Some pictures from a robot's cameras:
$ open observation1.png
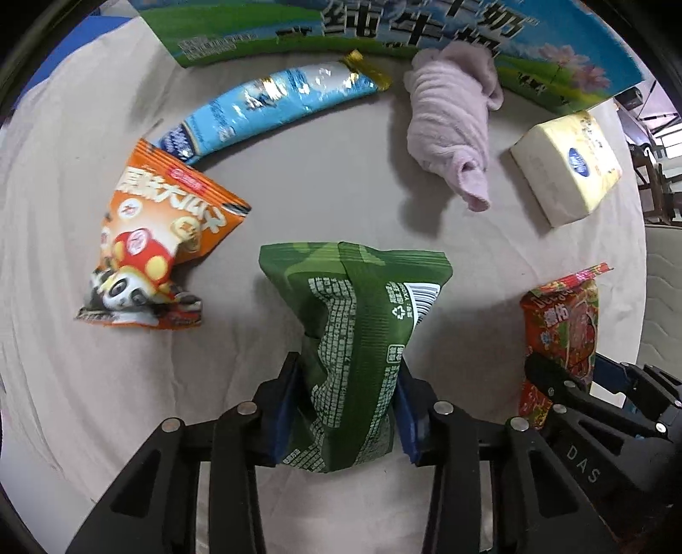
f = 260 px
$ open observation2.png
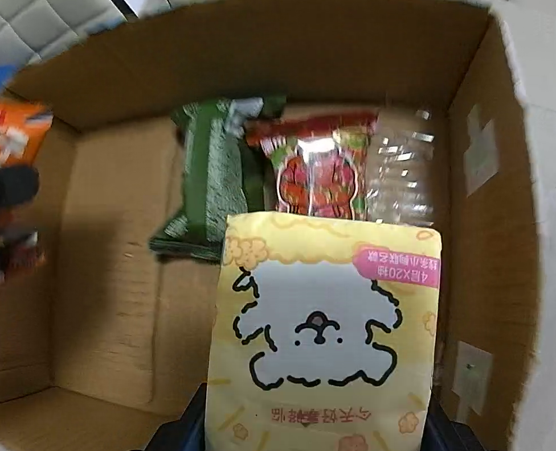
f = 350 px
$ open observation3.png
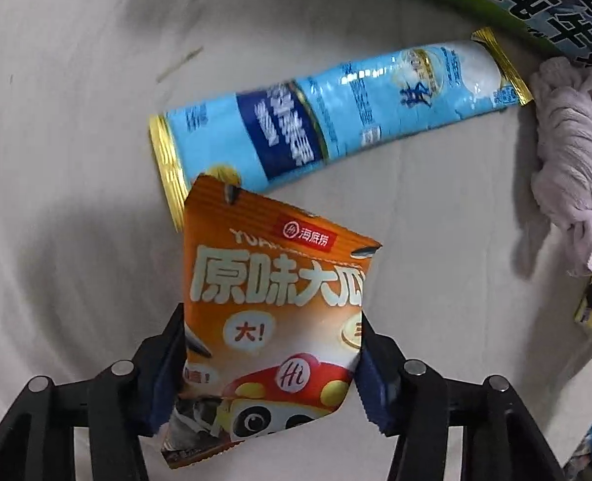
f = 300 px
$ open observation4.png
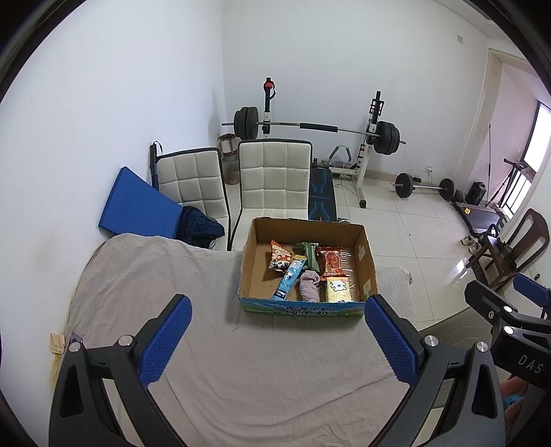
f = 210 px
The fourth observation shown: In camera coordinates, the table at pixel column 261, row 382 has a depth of 40.5cm.
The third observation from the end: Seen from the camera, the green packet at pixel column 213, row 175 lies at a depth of 21.0cm.
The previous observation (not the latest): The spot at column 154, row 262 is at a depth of 10.9cm.
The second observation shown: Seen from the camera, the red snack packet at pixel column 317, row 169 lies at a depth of 20.3cm.
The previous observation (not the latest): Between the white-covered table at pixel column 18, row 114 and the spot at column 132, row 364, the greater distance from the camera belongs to the white-covered table at pixel column 18, row 114.
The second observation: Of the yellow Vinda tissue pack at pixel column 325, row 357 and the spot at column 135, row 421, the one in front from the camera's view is the yellow Vinda tissue pack at pixel column 325, row 357.
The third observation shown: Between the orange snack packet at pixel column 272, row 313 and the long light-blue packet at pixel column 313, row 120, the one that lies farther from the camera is the long light-blue packet.
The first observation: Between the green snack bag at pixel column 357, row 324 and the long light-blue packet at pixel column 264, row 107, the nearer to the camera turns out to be the green snack bag.
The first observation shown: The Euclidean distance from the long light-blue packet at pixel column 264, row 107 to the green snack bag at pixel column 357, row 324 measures 11.4cm.
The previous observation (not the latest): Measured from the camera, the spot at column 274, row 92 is 9.9cm away.
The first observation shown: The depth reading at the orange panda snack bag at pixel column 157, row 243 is 9.5cm.
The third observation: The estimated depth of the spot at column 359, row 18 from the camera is 10.0cm.
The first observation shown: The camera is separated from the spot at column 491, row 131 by 11.6cm.
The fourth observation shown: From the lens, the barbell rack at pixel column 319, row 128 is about 163.7cm away.
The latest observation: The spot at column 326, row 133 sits 192.0cm from the camera.
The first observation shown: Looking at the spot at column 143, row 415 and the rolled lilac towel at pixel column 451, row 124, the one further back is the spot at column 143, row 415.
